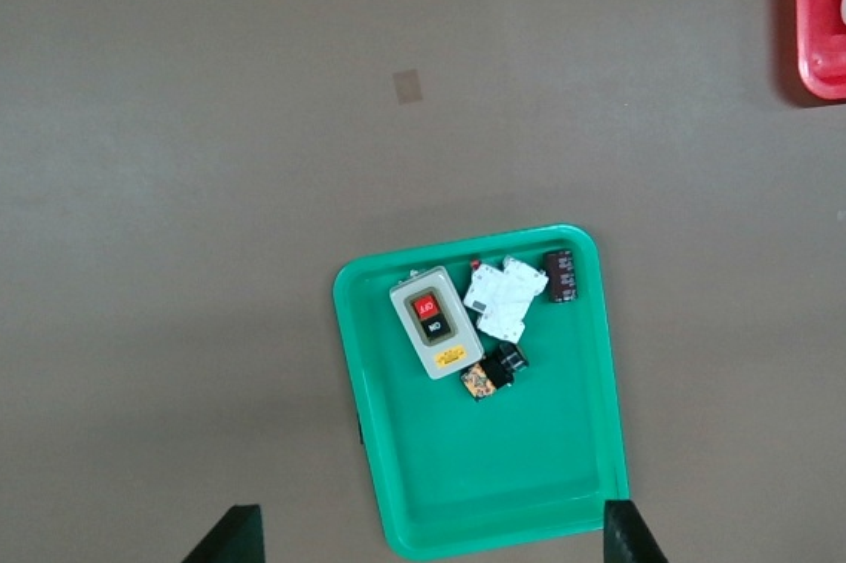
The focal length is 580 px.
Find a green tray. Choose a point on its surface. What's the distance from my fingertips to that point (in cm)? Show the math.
Where the fingertips would meet: pixel (436, 513), depth ≈ 16.4 cm
Green tray: pixel (516, 467), depth ≈ 63.2 cm
Ahead = object depth - fingertip depth = 63.2 - 16.4 = 46.8 cm
Right of the fingertips ≈ 5.8 cm
Down from the fingertips ≈ 12.6 cm
Straight-line distance = √(ahead² + right² + down²) = √(46.8² + 5.8² + 12.6²) = 48.8 cm
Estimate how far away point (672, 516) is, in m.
0.654
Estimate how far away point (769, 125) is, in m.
0.581
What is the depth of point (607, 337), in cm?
59.0
